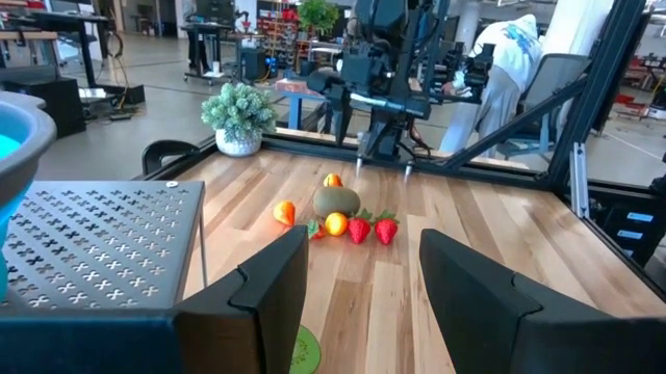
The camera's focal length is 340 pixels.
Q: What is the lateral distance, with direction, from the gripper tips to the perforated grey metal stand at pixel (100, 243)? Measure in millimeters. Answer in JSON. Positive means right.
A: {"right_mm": -154}
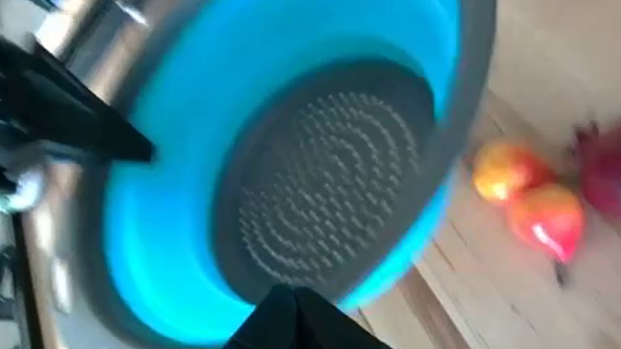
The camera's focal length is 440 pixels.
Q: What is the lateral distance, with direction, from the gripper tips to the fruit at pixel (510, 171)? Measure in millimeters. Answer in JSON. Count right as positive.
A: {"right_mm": 121}
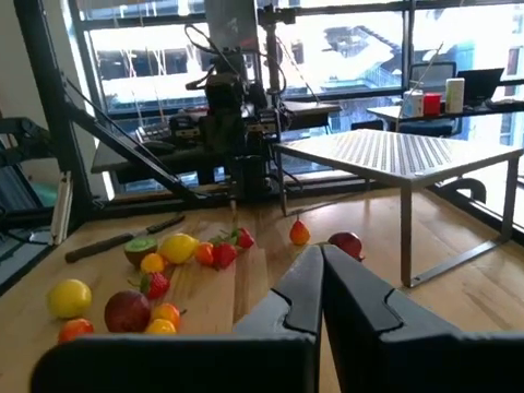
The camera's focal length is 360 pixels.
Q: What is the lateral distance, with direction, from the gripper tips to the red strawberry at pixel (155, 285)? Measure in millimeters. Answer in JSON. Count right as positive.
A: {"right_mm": -179}
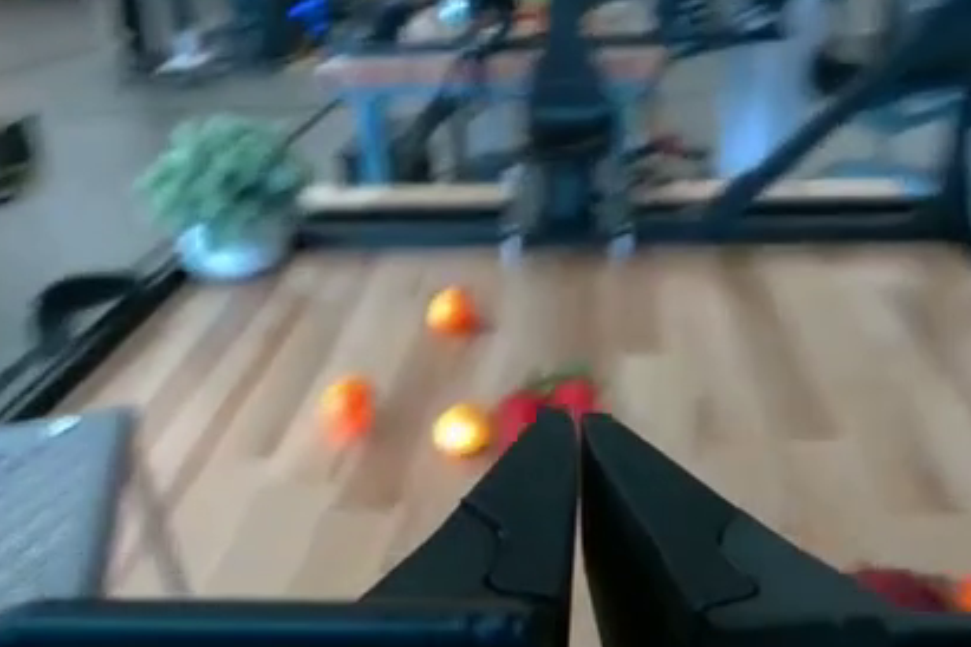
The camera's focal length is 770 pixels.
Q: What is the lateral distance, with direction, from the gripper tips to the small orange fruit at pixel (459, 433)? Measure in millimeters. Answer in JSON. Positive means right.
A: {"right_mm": -38}
